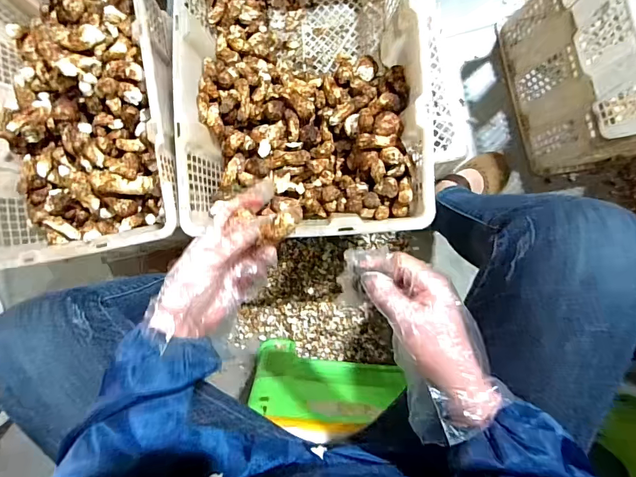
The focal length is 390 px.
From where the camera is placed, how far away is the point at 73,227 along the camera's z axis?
0.679 meters

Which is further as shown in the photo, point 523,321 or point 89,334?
point 89,334

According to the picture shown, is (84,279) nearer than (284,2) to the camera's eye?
No

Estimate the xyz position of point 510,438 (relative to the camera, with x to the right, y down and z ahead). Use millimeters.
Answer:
(140, 145, 320)

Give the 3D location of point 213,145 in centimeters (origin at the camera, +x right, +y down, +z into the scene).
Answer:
(-17.7, -15.7, 62.2)

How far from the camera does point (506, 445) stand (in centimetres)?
31.8

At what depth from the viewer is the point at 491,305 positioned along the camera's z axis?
409 millimetres

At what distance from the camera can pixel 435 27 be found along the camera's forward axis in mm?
692

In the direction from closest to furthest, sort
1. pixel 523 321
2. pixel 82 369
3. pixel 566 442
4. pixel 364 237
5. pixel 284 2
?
1. pixel 566 442
2. pixel 523 321
3. pixel 82 369
4. pixel 284 2
5. pixel 364 237

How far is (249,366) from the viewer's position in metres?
0.884

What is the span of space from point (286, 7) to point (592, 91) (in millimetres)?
546

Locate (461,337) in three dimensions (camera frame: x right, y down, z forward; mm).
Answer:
(116, 79, 344)

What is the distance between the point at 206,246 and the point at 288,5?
0.543m

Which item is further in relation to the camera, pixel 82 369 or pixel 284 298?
pixel 284 298

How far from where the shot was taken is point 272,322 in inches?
34.41

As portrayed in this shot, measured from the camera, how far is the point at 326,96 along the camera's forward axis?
624mm

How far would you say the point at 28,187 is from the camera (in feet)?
2.160

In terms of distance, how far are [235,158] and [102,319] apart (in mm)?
316

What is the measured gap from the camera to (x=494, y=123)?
33.58 inches

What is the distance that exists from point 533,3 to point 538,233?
0.596 m

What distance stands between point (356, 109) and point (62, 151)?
20.59 inches

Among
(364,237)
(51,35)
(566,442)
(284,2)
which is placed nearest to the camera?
(566,442)

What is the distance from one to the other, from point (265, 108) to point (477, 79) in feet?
1.671
